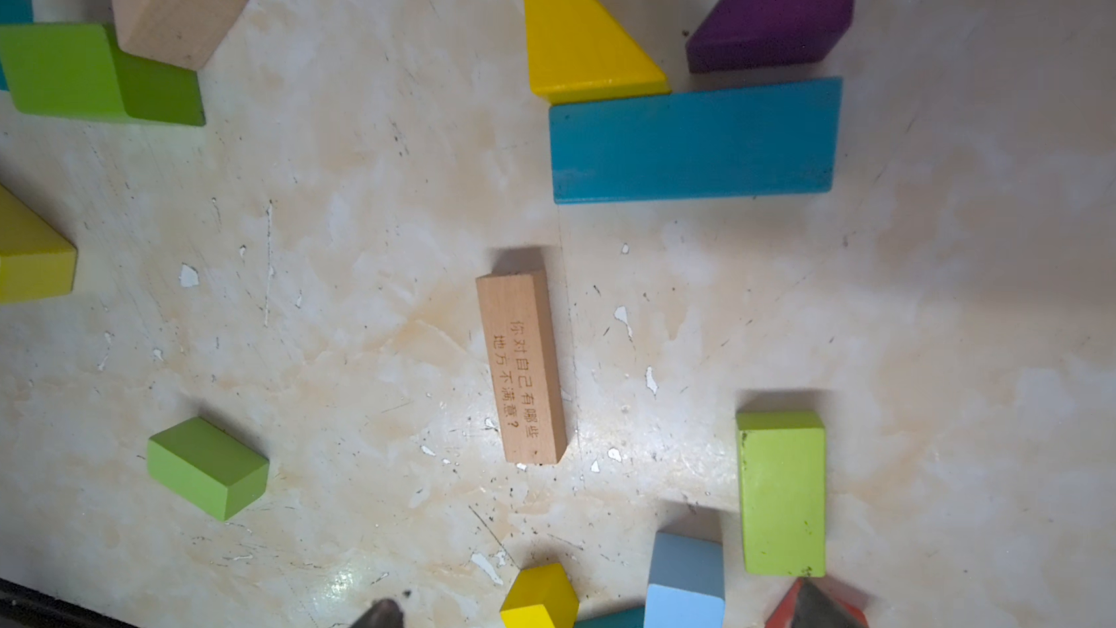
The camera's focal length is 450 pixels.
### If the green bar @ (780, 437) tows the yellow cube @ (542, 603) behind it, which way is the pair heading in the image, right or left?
right

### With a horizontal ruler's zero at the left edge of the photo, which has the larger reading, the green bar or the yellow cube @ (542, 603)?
the green bar

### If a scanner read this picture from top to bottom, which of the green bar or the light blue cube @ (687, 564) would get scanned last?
the light blue cube

